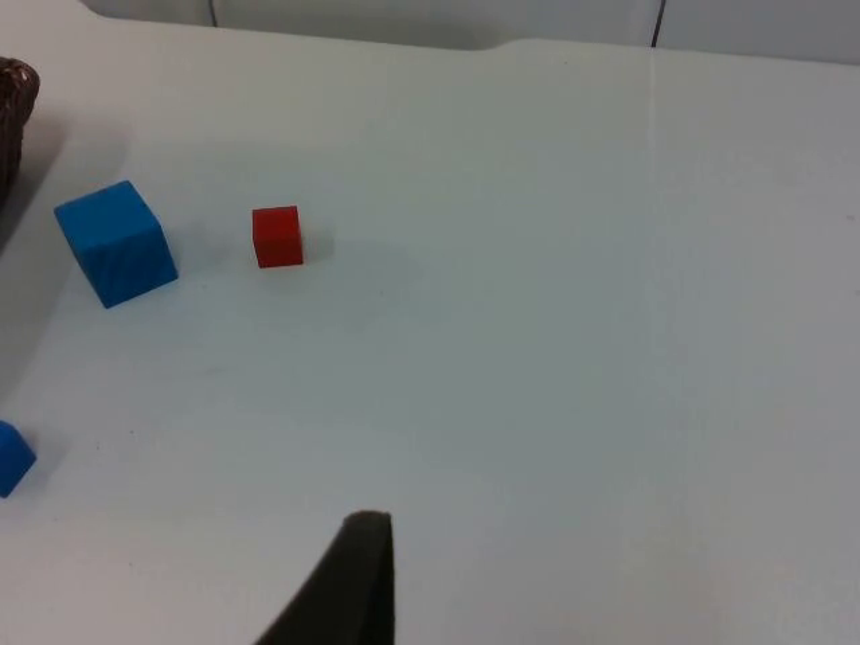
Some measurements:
Tell me if the small red cube @ (276, 225) is wider than 0.07 m. Answer yes or no. Answer: No.
Tell me if the small blue cube @ (114, 235) is wider than 0.09 m. Answer yes or no. Answer: No.
How far off is the small blue cube @ (114, 235) from the basket @ (22, 83)? Answer: About 0.16 m.
